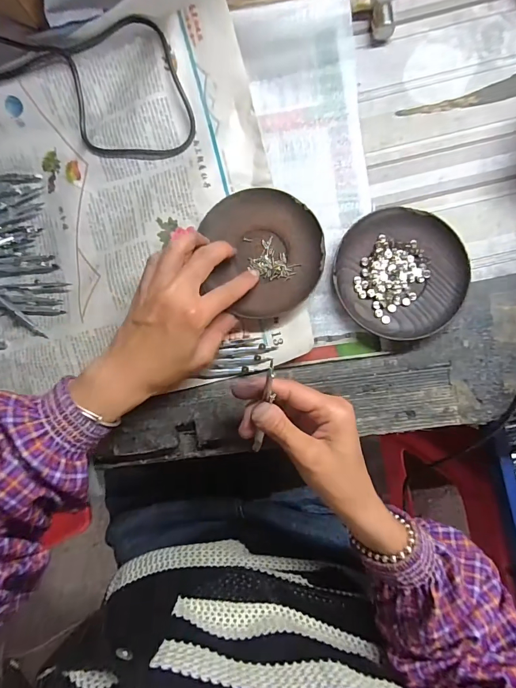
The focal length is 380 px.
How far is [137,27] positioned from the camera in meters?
0.354

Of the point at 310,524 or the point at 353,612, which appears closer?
the point at 353,612

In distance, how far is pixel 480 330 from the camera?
35.0cm

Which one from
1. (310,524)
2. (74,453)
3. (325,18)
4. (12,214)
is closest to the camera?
(74,453)

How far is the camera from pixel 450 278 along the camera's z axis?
0.342 m

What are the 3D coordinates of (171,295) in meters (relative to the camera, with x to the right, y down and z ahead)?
(-0.066, -0.037, 0.291)

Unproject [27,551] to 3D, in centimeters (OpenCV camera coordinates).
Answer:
(-17.7, 15.9, 29.4)

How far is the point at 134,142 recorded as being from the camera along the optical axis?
364 mm

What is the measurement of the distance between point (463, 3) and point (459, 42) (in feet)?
0.137

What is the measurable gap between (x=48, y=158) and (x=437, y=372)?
428 mm

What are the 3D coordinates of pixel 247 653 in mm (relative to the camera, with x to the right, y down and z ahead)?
(-8, 249, 308)

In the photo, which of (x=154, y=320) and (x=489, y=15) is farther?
(x=489, y=15)

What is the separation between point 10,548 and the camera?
279mm

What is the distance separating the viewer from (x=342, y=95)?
1.180ft

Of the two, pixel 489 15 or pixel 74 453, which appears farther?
pixel 489 15

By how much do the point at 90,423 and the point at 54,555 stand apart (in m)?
0.886

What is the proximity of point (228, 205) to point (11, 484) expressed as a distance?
28.4cm

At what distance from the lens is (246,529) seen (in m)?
0.433

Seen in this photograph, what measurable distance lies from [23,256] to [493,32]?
49.5 centimetres

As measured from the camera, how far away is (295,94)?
0.367 meters

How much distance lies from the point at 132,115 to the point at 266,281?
7.89 inches

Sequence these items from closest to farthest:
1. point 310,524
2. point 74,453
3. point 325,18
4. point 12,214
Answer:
point 74,453
point 325,18
point 12,214
point 310,524

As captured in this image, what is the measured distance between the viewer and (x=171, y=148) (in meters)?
0.366
